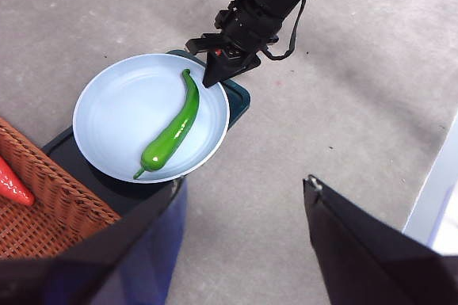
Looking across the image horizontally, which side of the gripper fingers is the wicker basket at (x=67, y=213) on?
Left
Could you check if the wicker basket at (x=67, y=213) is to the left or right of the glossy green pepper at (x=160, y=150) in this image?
Left
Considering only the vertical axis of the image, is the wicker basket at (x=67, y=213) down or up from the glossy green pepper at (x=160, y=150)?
Down
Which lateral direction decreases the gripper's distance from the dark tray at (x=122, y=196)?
Left
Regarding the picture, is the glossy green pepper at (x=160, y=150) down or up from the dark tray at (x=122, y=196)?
Up
